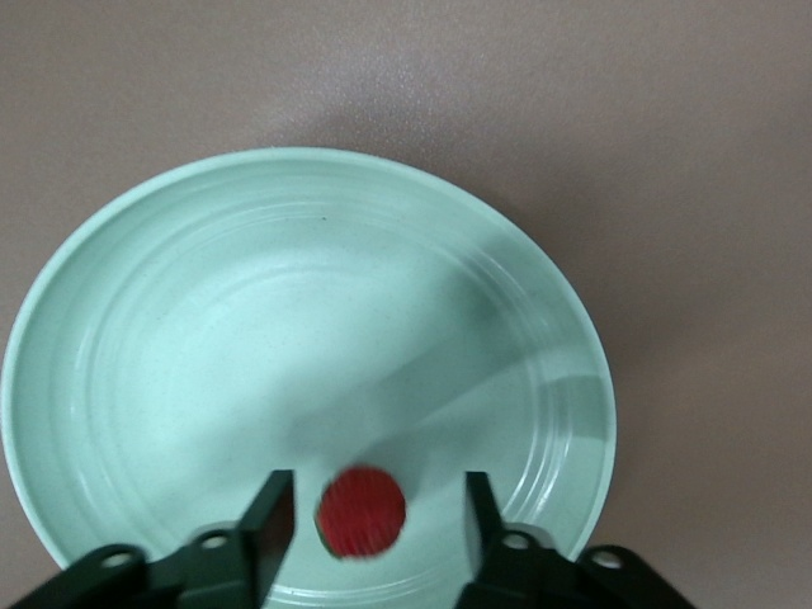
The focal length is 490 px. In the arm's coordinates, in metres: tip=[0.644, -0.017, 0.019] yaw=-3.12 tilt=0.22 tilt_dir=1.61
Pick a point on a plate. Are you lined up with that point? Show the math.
Plate: at (314, 311)
Going straight down, the gripper lands at: (380, 474)
Error right in the image ≈ -0.021 m
Error up in the image ≈ 0.059 m
Image right, in the arm's axes = (cos(yaw), sin(yaw)) = (cos(-3.12), sin(-3.12)) = (-1.000, -0.022)
Image up, in the arm's axes = (-sin(yaw), cos(yaw)) = (0.022, -1.000)
Move = error right × image right + error up × image up = -0.021 × (-1.000, -0.022) + 0.059 × (0.022, -1.000) = (0.022, -0.059) m
Goal = tip + move = (0.644, -0.017) + (0.022, -0.059) = (0.666, -0.076) m
Length of the move = √(0.022² + (-0.059)²) = 0.063 m
Lined up (within 0.02 m)? 0.063 ≥ 0.02, so no
